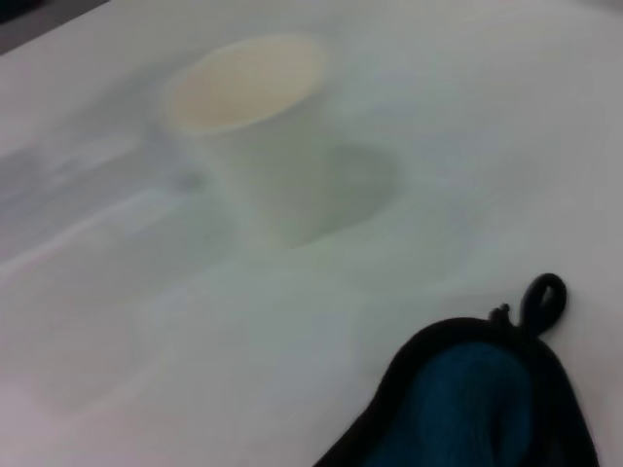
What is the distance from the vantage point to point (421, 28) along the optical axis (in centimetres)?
42.1

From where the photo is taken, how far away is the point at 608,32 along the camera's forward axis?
366 millimetres

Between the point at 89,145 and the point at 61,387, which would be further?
the point at 89,145

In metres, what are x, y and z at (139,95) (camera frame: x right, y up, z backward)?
(-0.138, 0.107, -0.458)

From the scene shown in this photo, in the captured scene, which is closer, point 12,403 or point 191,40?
point 12,403

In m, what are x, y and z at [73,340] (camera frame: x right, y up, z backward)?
(-0.124, -0.053, -0.302)

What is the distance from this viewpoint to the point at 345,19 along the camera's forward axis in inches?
17.90

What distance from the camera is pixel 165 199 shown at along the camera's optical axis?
36.2 centimetres

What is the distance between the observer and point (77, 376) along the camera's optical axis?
286 millimetres

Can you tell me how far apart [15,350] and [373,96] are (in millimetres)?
253

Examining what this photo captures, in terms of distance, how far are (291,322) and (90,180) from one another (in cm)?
20.0

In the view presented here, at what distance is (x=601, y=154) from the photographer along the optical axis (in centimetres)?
30.7

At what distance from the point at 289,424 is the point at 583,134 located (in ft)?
0.708

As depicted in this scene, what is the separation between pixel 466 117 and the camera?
346mm

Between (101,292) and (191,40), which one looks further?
(191,40)

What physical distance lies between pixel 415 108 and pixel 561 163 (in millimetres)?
95

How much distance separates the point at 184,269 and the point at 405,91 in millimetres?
178

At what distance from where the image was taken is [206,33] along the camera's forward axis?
49.7cm

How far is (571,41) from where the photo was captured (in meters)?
0.369

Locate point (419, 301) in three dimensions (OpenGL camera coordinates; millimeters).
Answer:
(46, -30, -267)

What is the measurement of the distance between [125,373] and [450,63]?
0.271 meters
